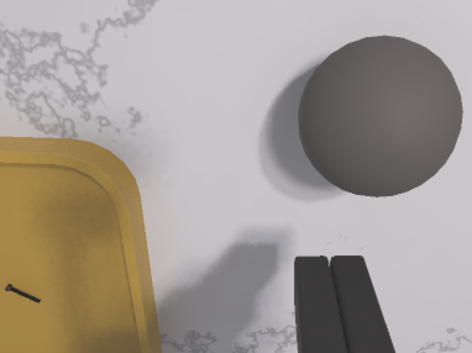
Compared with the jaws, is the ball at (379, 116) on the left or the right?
right
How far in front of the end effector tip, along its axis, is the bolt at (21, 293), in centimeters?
7.1 cm
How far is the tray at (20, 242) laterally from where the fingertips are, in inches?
6.8 in to the left
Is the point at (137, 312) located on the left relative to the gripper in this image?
yes
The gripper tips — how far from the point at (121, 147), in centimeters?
13.0 cm
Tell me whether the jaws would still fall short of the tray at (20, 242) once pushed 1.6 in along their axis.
yes
